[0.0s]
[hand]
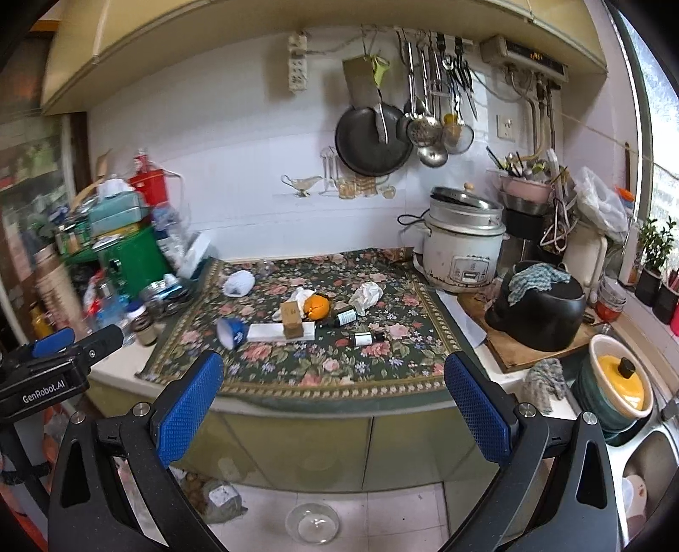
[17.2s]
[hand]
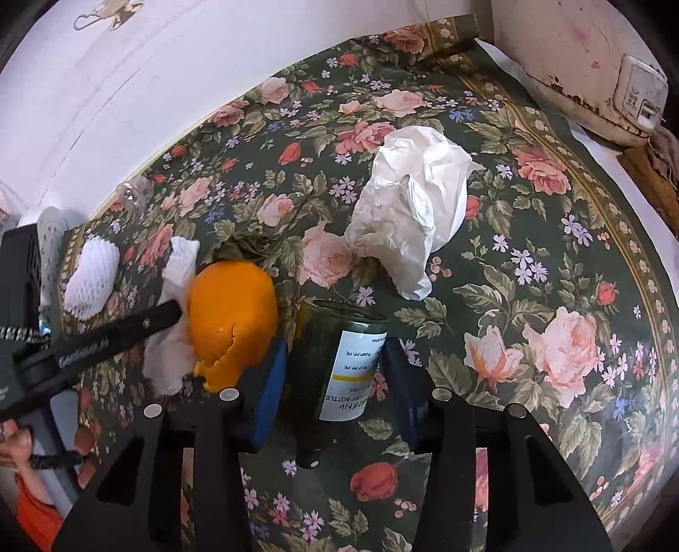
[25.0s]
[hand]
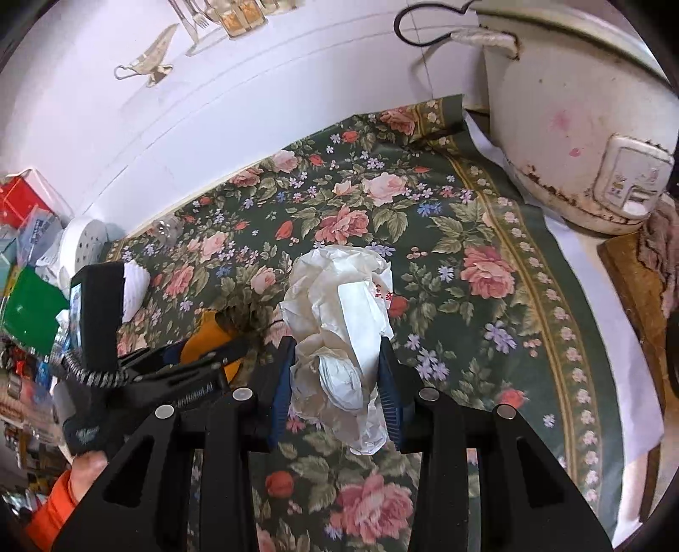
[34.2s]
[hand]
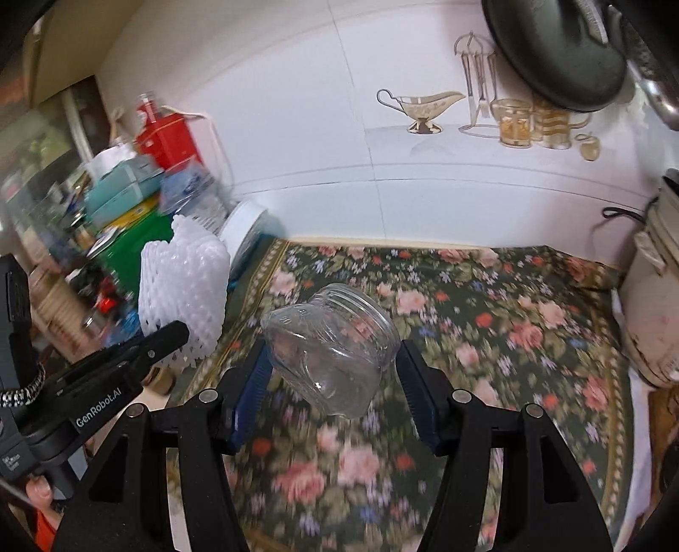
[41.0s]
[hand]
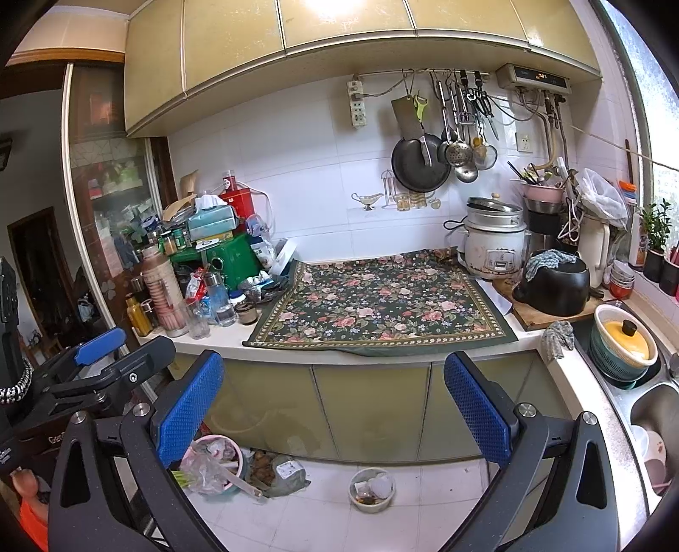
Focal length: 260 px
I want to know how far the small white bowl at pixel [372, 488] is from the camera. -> 72.6 centimetres
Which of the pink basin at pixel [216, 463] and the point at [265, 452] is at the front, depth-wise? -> the pink basin at pixel [216, 463]
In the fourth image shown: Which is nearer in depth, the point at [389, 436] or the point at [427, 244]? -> the point at [389, 436]
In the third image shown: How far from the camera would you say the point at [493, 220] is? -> 21.2 centimetres
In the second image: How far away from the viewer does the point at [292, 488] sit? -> 11.7 centimetres
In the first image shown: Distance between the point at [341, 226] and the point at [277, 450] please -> 68.7 centimetres
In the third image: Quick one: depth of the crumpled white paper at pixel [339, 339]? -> 11.4 centimetres
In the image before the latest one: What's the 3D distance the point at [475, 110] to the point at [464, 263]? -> 26.9 centimetres
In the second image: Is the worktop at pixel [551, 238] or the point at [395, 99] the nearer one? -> the worktop at pixel [551, 238]
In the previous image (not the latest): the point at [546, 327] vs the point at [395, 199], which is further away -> the point at [395, 199]
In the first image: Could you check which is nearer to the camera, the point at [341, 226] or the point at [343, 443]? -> the point at [343, 443]
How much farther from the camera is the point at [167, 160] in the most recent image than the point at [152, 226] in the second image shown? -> 75.5 centimetres
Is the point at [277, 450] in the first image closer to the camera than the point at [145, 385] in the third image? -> no
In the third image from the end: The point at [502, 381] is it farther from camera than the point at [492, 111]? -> no
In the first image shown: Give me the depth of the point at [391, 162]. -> 68.5 centimetres
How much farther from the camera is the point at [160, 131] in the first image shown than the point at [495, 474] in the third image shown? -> 60.2 centimetres
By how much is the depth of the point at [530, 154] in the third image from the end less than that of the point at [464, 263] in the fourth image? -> 27.2 centimetres
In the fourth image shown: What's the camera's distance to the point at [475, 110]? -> 27.0 centimetres
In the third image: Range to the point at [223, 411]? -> 6.5 centimetres
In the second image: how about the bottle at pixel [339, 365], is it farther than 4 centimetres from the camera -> yes
